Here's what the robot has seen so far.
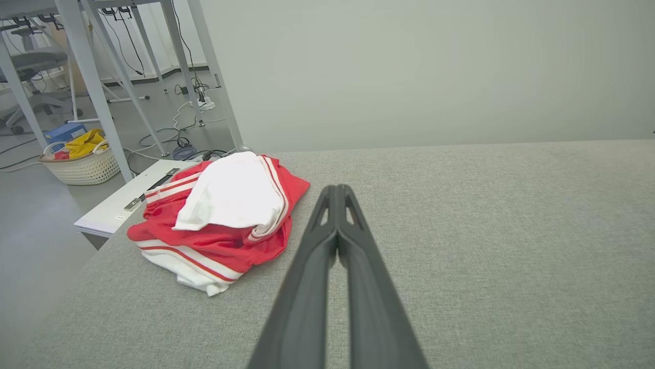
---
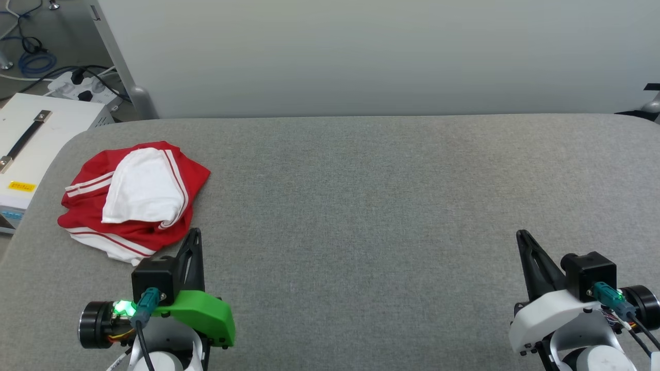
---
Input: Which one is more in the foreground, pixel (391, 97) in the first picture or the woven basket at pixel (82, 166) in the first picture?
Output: Pixel (391, 97) in the first picture.
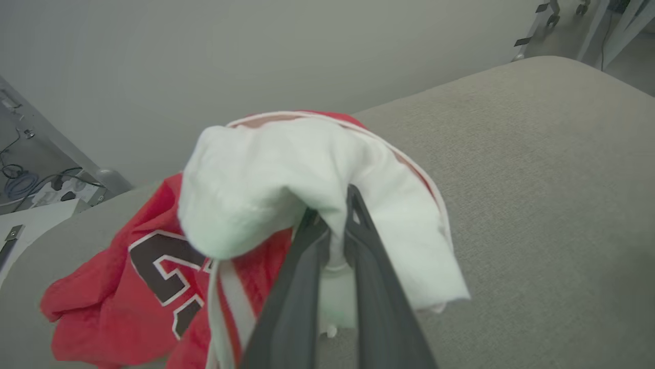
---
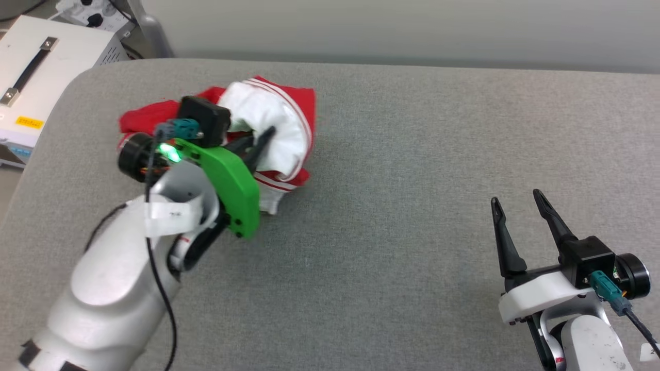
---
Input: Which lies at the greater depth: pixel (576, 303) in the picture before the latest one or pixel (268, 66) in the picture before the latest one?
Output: Pixel (268, 66) in the picture before the latest one.
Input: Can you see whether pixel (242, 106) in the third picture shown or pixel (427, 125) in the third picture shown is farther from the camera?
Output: Pixel (242, 106) in the third picture shown.
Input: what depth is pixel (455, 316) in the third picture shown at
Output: About 21.7cm.
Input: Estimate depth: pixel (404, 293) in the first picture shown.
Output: About 22.9cm.
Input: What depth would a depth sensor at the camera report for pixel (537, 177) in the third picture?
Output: About 30.4cm.
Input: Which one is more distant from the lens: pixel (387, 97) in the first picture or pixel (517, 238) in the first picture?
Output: Pixel (387, 97) in the first picture.
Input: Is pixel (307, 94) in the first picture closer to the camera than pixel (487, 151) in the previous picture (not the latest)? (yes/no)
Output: No.
